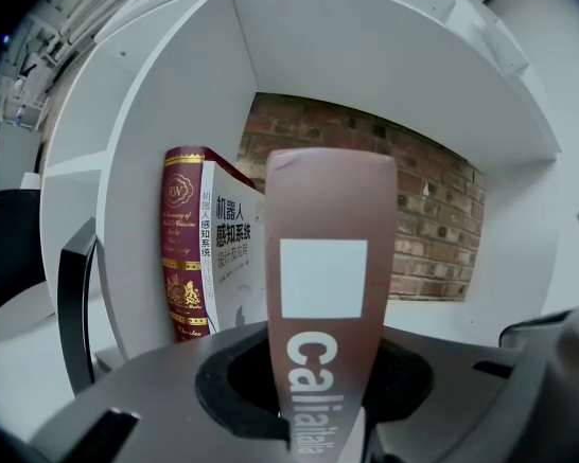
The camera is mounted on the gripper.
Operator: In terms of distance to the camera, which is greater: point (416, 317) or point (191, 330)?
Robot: point (416, 317)
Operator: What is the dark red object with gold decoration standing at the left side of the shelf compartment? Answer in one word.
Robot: Book
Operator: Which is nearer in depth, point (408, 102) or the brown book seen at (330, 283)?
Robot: brown book seen at (330, 283)
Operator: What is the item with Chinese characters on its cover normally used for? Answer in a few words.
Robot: Reading
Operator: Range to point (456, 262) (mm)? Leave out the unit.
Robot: 358
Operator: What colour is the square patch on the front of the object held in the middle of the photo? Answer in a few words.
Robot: White
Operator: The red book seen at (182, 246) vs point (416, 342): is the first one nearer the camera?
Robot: no
